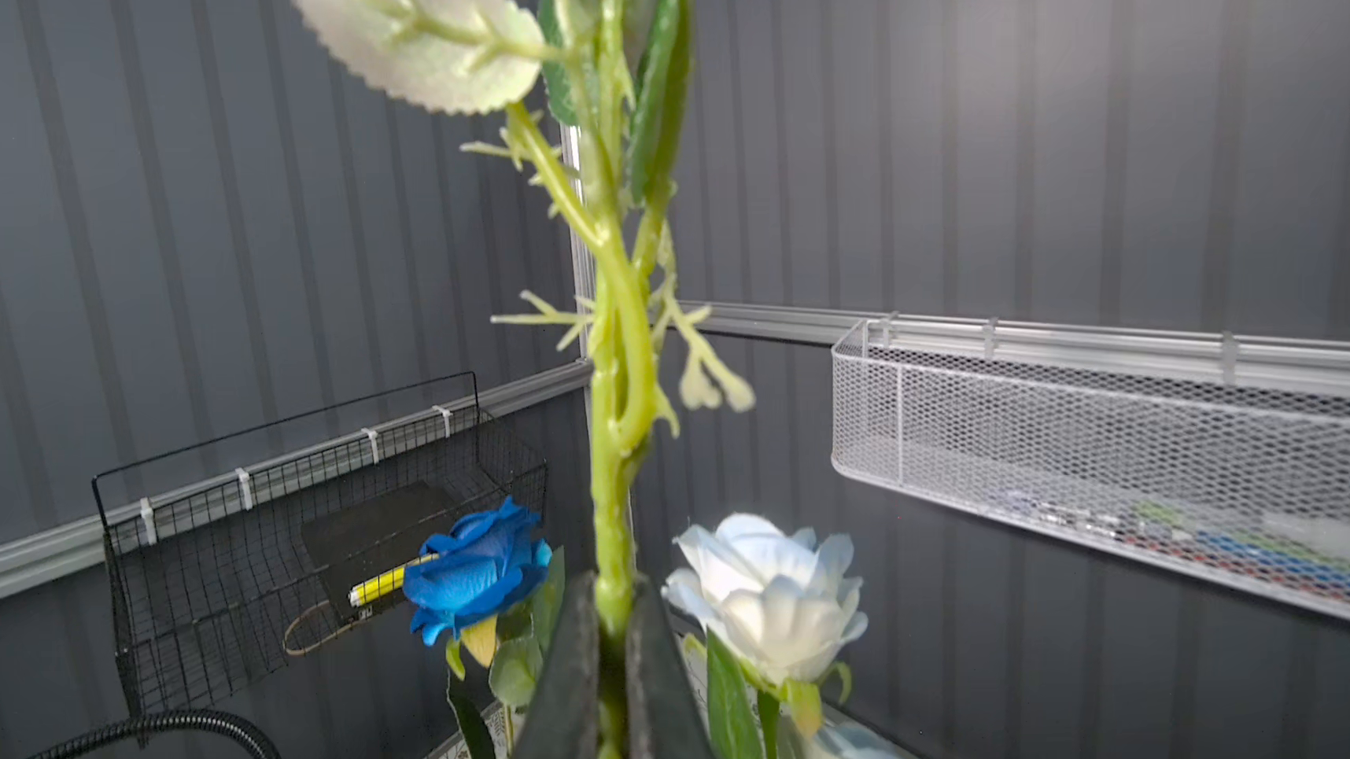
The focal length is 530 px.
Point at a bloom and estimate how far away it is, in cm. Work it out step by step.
Position in the image: (766, 591)
Edge pixels: (723, 641), (813, 533)
Apparent size = sqrt((813 - 723)**2 + (641 - 533)**2) = 141 px
Actual size ~ 4.9 cm
Distance from the camera = focal length * actual size / apparent size = 530 * 4.9 / 141 = 18.4 cm
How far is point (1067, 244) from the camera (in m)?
0.44
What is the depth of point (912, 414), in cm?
44.2
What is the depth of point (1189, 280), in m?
0.39
